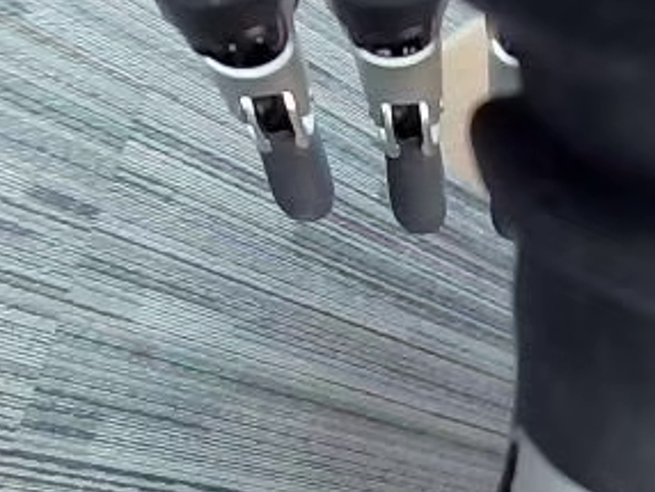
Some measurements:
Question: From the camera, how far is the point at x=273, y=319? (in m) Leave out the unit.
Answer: 0.658

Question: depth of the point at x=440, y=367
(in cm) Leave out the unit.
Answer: 72.4

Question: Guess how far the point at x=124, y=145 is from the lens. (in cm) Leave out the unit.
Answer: 63.4

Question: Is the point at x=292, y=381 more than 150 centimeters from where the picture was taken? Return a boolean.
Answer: false

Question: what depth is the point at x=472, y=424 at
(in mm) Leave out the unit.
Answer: 726

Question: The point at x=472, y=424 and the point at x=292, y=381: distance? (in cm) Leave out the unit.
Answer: 21.1

